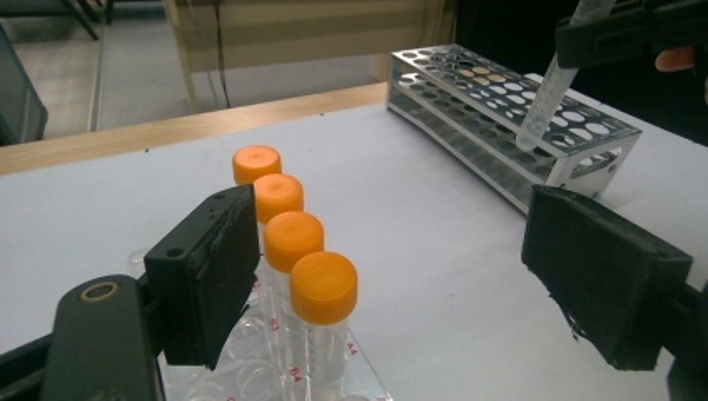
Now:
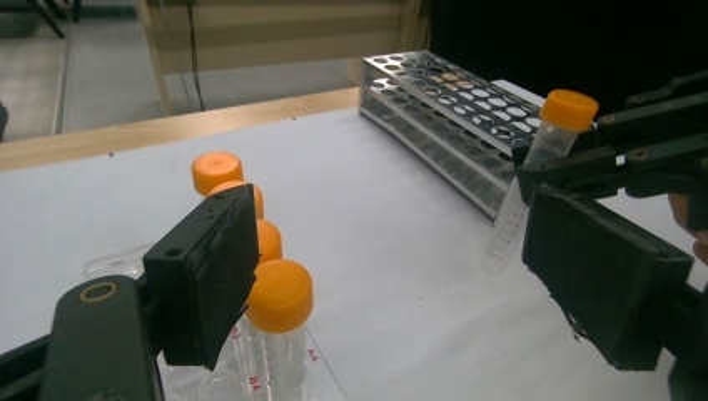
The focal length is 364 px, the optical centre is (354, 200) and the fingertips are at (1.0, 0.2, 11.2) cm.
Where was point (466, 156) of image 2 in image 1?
[498, 151]
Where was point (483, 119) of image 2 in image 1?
[516, 114]
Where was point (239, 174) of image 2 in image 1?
[278, 168]
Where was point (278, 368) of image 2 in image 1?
[317, 360]
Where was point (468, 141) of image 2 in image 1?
[500, 136]
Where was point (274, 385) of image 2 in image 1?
[314, 377]
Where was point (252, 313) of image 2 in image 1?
[299, 304]
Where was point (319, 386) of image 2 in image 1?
[358, 380]
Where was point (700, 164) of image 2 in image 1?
out of view
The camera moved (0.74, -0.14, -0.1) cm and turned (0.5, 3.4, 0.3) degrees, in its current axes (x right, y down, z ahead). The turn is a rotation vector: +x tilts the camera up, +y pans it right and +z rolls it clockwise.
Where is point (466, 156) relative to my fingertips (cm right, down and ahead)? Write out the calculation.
Match in image 1: (498, 151)
Lens distortion: small
With the camera's turn undone = (498, 151) rotated by (-0.5, -3.4, -0.3) degrees = (473, 155)
Parallax in x = 473 - 466 = 7 px, too small to triangulate
Depth by eye ≈ 33.3 cm
Right of the camera = (x - centre x) × depth / focal length = (466 - 354) × 33.3 / 364 = 10.2 cm
Down from the camera = (y - centre y) × depth / focal length = (156 - 200) × 33.3 / 364 = -4.0 cm
From the fingertips = (right, down, depth) - fingertips = (10.2, -4.0, 33.3) - (1.0, 0.2, 11.2) = (9.2, -4.2, 22.1) cm
Would closing now pinch that exact spot? no
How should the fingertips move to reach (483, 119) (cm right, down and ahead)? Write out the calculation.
Match in image 1: (516, 114)
Lens distortion: small
With the camera's turn undone = (516, 114) rotated by (-0.5, -3.4, -0.3) degrees = (490, 119)
Parallax in x = 490 - 483 = 7 px, too small to triangulate
Depth by eye ≈ 32.8 cm
Right of the camera = (x - centre x) × depth / focal length = (483 - 354) × 32.8 / 364 = 11.6 cm
Down from the camera = (y - centre y) × depth / focal length = (119 - 200) × 32.8 / 364 = -7.3 cm
From the fingertips = (right, down, depth) - fingertips = (11.6, -7.3, 32.8) - (1.0, 0.2, 11.2) = (10.6, -7.5, 21.6) cm
Would closing now pinch that exact spot? no
